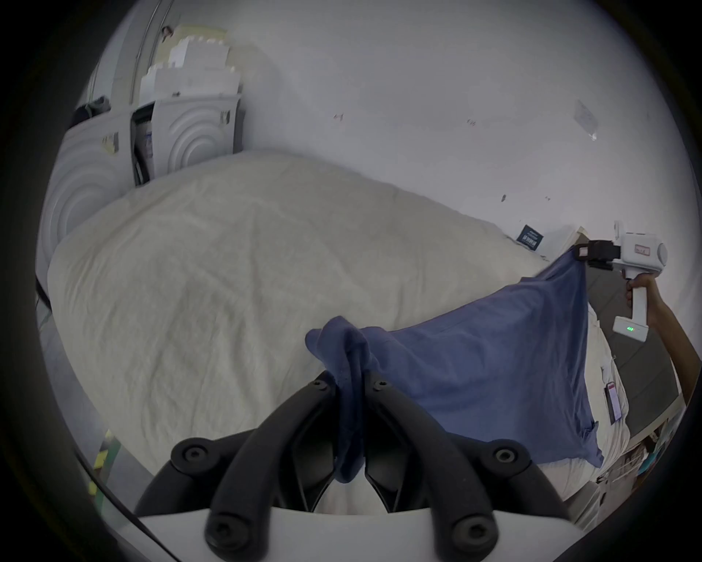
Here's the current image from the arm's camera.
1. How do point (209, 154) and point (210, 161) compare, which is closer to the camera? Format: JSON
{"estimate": "point (210, 161)"}
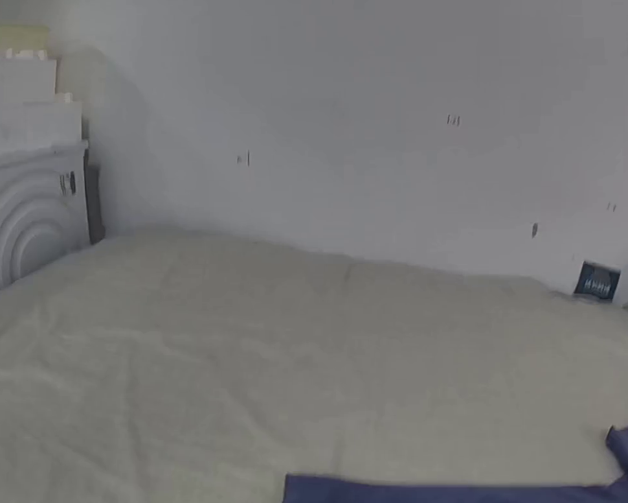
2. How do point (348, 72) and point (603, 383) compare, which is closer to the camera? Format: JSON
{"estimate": "point (603, 383)"}
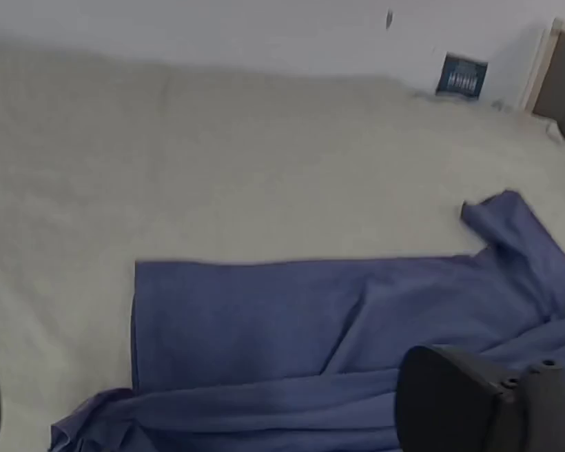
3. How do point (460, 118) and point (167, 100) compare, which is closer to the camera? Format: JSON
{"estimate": "point (167, 100)"}
